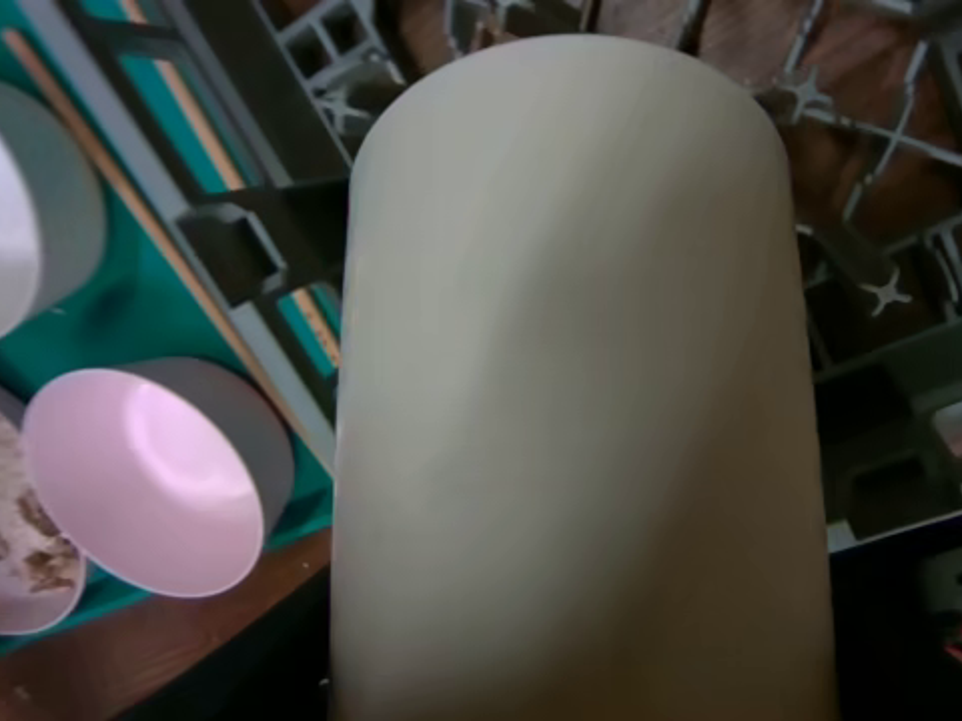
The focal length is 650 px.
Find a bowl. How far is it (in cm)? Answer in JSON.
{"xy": [153, 437], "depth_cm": 33.1}
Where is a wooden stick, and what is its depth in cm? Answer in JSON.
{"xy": [33, 63], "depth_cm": 27.4}
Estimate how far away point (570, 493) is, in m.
0.061
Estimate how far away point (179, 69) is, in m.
0.198
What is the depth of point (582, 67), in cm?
7.6
